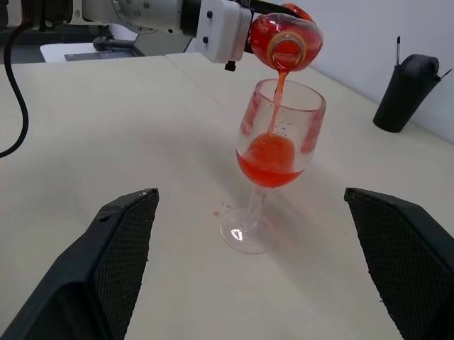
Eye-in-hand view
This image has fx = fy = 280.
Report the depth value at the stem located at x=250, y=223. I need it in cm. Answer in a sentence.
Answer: From the lens, the stem located at x=250, y=223 is about 33.5 centimetres away.
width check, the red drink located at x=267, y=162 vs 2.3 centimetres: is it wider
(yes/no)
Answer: Yes.
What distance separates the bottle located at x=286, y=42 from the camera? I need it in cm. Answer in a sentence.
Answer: The z-distance from the camera to the bottle located at x=286, y=42 is 22.8 centimetres.
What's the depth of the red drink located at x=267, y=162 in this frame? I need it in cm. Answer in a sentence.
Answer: The red drink located at x=267, y=162 is at a depth of 23.9 centimetres.
